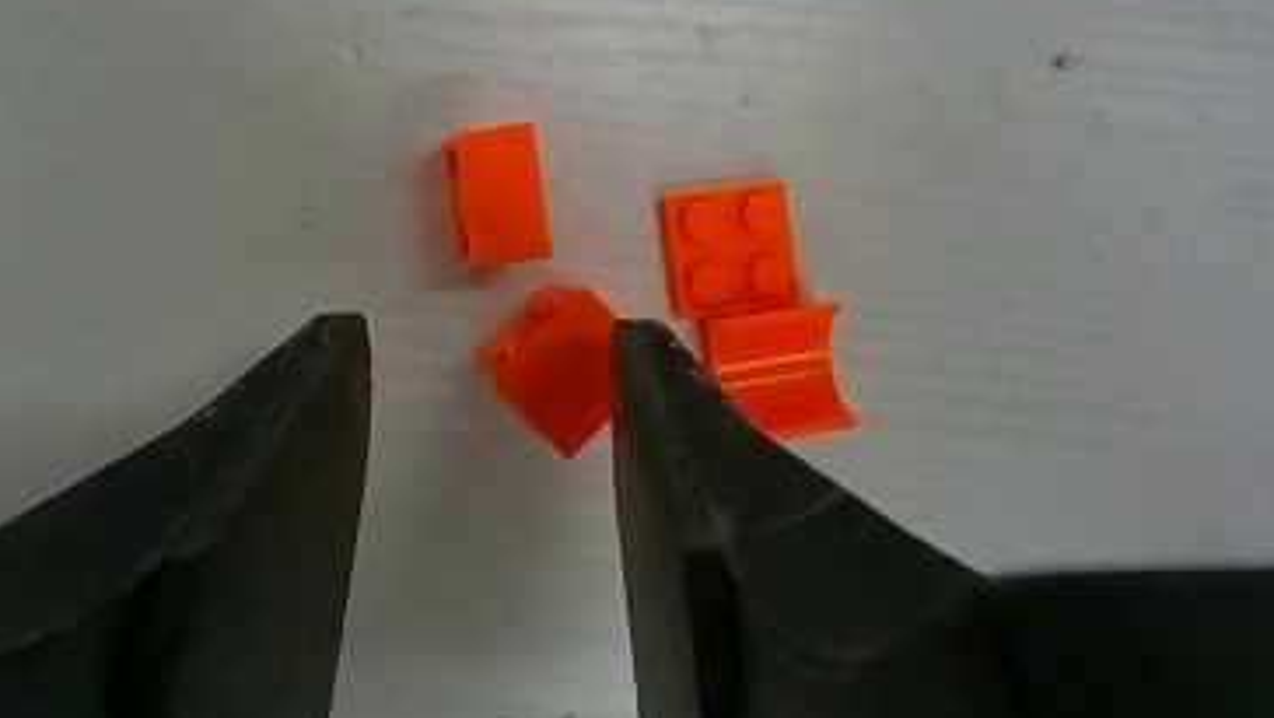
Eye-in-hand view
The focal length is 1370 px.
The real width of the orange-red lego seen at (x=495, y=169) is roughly 1.1 cm.
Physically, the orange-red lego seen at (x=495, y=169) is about 1.6 cm in length.
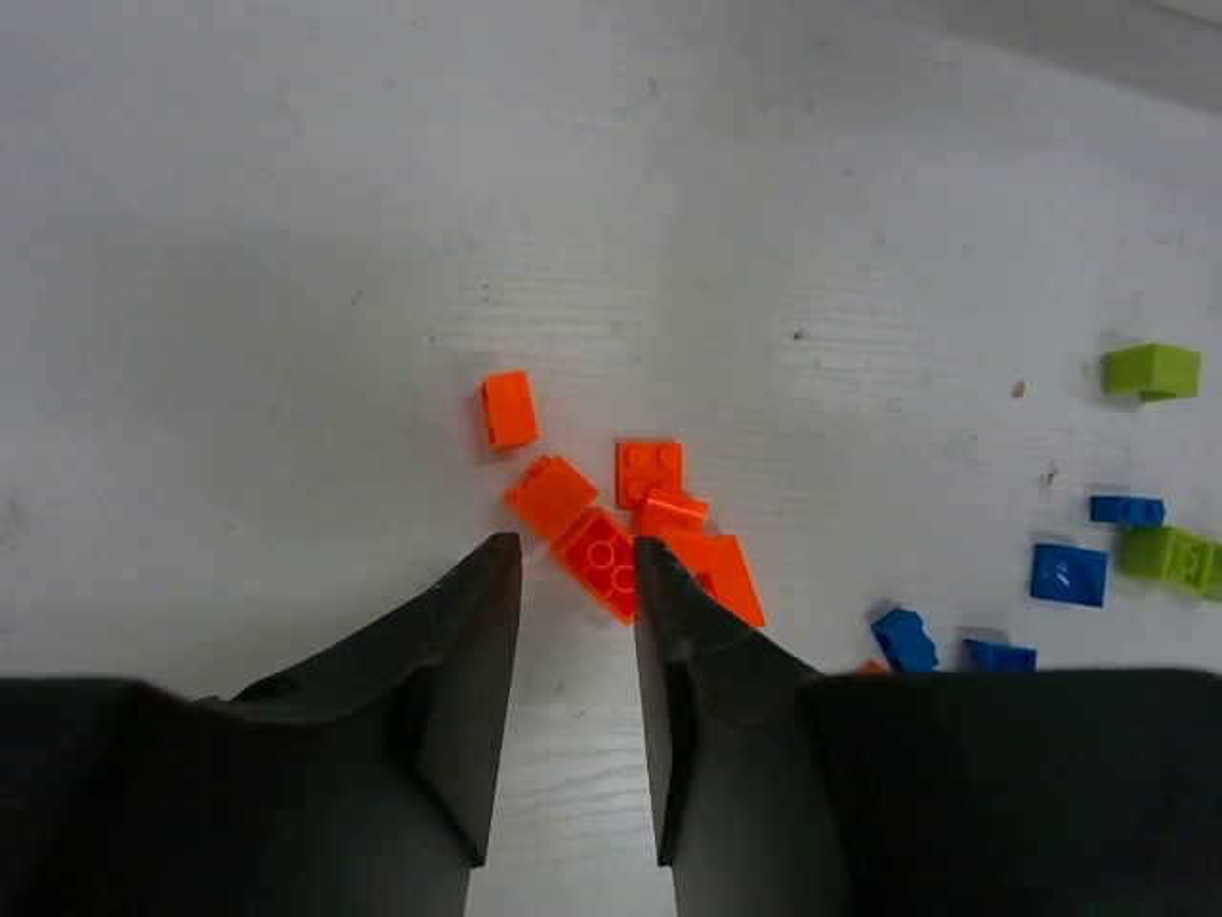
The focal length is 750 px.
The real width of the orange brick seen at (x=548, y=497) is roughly 1.5 cm.
